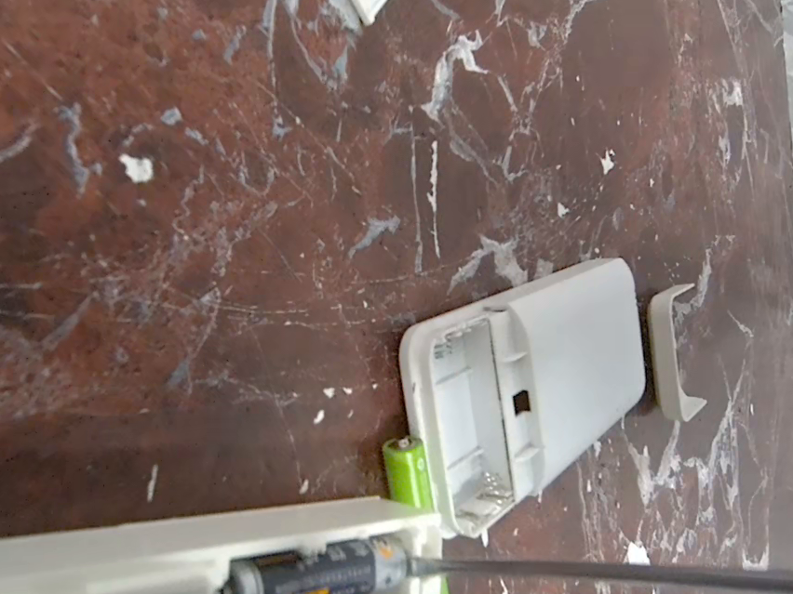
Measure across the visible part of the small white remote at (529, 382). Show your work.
Physical span ≈ 5.4 cm
Endpoints: (498, 294), (563, 473)
Apparent span = √((563 - 498)² + (473 - 294)²) = 190 px
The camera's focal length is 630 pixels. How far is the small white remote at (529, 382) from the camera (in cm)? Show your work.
Distance = focal length · physical span / apparent span = 630 · 5.4 / 190 = 17.9 cm
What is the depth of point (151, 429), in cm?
11.5
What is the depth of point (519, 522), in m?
0.202
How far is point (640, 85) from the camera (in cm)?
29.9
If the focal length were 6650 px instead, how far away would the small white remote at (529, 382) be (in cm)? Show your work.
Distance = focal length · physical span / apparent span = 6650 · 5.4 / 190 = 189.0 cm
